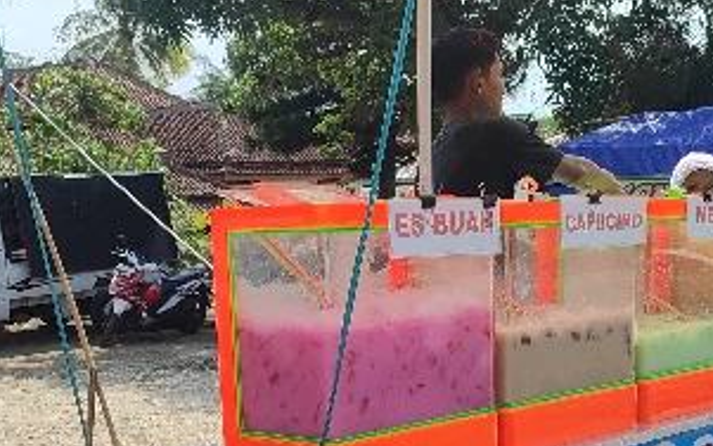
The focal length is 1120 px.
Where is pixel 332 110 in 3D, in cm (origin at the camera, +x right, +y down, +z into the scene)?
(-36, -180, 1824)

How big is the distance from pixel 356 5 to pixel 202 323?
5.33m

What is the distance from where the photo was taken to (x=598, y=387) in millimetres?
2828

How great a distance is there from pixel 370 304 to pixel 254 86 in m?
16.9

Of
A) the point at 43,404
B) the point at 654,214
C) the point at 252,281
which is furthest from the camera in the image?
the point at 43,404

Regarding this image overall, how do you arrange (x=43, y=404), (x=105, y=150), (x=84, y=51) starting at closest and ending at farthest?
(x=43, y=404)
(x=105, y=150)
(x=84, y=51)

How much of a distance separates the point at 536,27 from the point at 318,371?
15.4 metres

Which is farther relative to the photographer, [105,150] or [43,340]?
[105,150]

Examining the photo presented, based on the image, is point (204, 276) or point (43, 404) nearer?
point (43, 404)

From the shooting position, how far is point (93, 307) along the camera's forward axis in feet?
48.1

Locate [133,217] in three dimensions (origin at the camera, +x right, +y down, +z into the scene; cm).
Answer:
(-293, -7, 1544)

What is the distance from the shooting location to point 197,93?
47.5 meters

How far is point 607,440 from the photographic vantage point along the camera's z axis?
2782mm

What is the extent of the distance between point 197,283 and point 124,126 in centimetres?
850

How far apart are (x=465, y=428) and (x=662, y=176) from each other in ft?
32.3

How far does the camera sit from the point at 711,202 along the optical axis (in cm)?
306

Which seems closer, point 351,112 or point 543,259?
point 543,259

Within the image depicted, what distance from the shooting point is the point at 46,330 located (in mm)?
15870

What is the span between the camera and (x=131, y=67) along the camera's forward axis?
37361 millimetres

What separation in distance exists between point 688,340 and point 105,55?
1420 inches

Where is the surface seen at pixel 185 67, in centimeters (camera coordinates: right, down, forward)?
(-500, -460, 3450)

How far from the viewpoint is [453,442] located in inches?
99.2

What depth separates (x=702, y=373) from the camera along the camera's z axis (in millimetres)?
3133
